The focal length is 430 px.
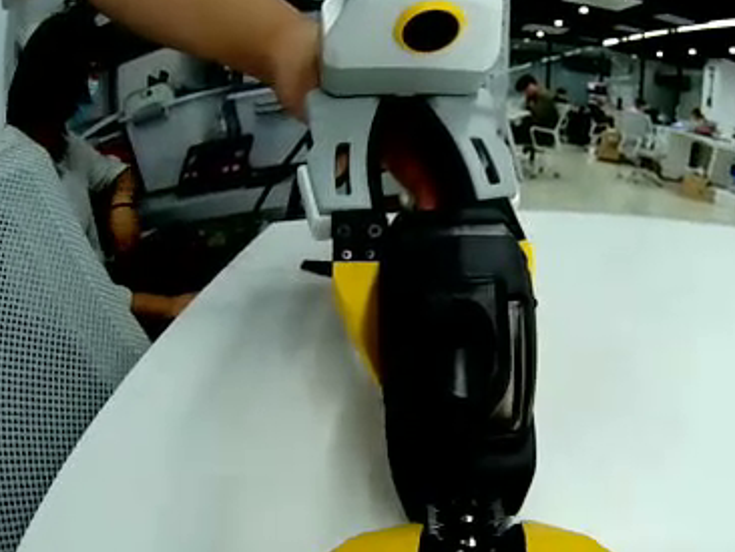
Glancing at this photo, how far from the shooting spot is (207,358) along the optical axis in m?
0.256

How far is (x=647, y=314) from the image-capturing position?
25.4 centimetres

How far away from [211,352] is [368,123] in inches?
6.84

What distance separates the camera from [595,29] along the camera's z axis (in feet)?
15.014

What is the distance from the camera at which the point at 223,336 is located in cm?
28.0

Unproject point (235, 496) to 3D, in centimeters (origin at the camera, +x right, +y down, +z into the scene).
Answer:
(-6.1, 8.9, 15.7)

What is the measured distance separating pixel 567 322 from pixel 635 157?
493.3cm

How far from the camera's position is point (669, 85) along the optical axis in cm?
430.6

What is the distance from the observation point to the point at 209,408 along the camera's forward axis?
8.34 inches

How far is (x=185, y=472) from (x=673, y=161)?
16.326ft

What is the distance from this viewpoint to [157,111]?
1.159 meters

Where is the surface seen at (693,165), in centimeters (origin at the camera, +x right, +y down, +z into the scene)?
(344.5, -131.7, 352.2)

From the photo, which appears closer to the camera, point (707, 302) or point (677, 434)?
point (677, 434)

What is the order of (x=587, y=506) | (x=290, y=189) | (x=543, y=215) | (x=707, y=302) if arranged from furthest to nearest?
1. (x=290, y=189)
2. (x=543, y=215)
3. (x=707, y=302)
4. (x=587, y=506)

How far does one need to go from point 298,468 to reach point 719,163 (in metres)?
4.999

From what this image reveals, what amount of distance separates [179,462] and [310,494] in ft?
0.230

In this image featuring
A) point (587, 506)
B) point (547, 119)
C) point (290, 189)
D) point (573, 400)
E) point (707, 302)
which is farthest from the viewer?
point (547, 119)

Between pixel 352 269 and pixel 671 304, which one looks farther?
pixel 671 304

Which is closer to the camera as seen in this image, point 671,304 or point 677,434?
point 677,434

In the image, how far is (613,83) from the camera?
4.662 meters

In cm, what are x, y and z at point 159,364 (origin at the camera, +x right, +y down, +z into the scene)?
(-14.1, 5.4, 25.4)

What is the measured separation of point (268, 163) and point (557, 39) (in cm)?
541.7

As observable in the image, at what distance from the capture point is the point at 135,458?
7.01 inches
